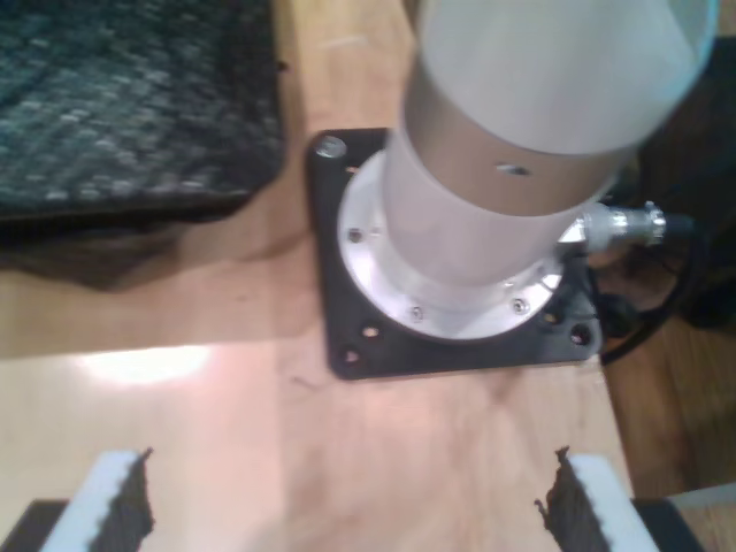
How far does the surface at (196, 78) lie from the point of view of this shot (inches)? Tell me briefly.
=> About 11.7 in.
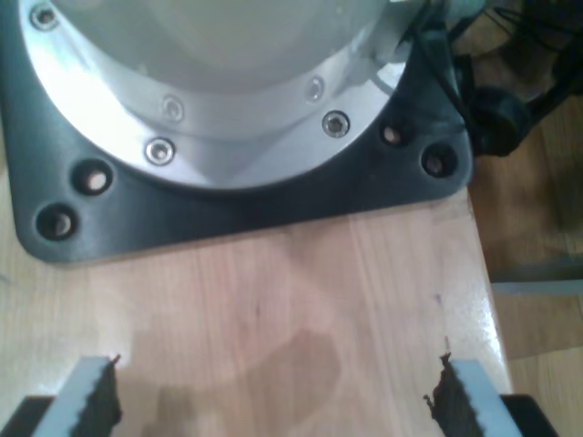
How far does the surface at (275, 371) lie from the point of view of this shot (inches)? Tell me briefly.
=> About 7.0 in.
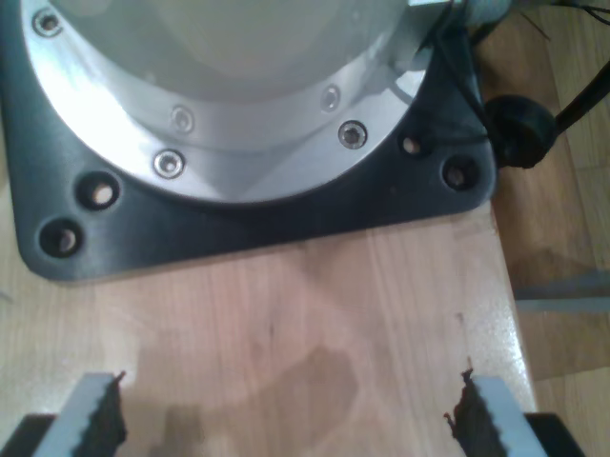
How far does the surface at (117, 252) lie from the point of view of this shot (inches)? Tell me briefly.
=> About 6.7 in.
